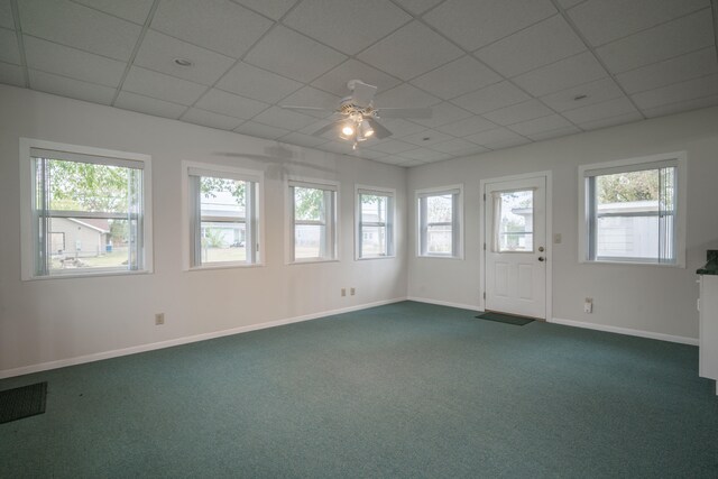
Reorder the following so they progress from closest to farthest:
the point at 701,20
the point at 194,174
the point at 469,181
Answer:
the point at 701,20, the point at 194,174, the point at 469,181

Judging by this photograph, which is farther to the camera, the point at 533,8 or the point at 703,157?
the point at 703,157

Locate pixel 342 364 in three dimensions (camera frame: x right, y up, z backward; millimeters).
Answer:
(-158, -1213, -3447)

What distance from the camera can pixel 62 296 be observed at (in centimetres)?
339

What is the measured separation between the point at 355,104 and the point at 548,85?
1791mm

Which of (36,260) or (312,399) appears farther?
(36,260)

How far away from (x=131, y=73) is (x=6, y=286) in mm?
2203

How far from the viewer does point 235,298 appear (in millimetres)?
4508

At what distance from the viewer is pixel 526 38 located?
246 centimetres

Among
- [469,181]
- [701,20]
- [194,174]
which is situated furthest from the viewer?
[469,181]

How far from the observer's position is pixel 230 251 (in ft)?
15.0

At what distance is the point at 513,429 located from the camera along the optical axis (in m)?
2.28

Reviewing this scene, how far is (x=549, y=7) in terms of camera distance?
7.01 feet

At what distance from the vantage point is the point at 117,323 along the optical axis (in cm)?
368

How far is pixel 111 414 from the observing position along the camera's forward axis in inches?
98.0

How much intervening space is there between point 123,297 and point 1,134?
1788 millimetres

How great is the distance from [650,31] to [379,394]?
320 cm

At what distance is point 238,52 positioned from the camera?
2.62 m

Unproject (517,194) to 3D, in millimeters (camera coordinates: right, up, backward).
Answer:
(2399, 678, -5348)

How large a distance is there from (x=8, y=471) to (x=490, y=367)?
3.43m

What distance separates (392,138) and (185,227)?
283 cm

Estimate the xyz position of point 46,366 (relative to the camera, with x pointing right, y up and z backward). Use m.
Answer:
(-2.93, -1.19, -3.32)

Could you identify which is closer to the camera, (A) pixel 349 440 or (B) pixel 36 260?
(A) pixel 349 440
